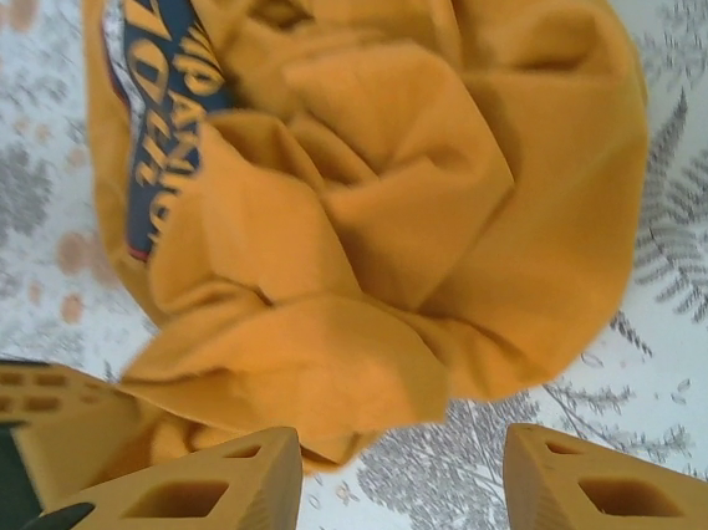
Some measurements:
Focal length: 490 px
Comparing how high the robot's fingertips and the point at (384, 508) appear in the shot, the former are higher.
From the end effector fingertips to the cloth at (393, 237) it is 0.088 m.
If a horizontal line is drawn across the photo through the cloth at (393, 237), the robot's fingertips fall below it.
